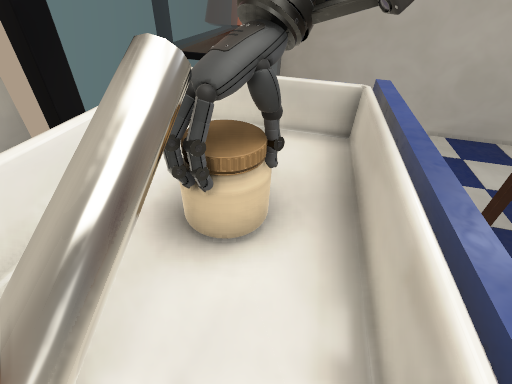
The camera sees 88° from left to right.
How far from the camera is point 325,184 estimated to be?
1.120 ft

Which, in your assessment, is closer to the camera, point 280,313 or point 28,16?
point 280,313

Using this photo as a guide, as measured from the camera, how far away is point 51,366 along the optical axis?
77mm

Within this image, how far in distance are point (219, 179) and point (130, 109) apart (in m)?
0.12

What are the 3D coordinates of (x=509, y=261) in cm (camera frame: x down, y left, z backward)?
(6.4, -23.4, -24.5)

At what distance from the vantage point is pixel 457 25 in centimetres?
213.5

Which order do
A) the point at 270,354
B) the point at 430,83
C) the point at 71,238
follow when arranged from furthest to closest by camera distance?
the point at 430,83, the point at 270,354, the point at 71,238

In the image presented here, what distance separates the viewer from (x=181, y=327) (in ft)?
0.63

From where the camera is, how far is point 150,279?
0.22m

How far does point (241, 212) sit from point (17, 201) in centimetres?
18.3

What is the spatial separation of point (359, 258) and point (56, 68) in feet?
1.50

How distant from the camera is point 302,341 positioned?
18.7 centimetres

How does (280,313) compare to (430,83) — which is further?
(430,83)

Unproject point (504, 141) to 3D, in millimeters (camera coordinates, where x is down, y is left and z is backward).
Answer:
(-486, -2392, -2556)

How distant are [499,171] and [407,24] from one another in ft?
4.66

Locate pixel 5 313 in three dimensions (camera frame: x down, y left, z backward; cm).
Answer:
(3.5, 7.2, -7.7)

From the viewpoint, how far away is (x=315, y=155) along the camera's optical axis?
401 mm

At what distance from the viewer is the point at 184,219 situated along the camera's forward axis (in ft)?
0.92

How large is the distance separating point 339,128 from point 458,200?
0.665ft

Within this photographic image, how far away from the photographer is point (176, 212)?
0.29 meters

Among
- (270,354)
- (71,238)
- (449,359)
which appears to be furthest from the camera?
(270,354)

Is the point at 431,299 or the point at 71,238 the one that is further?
the point at 431,299

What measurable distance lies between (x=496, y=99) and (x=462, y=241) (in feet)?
9.83
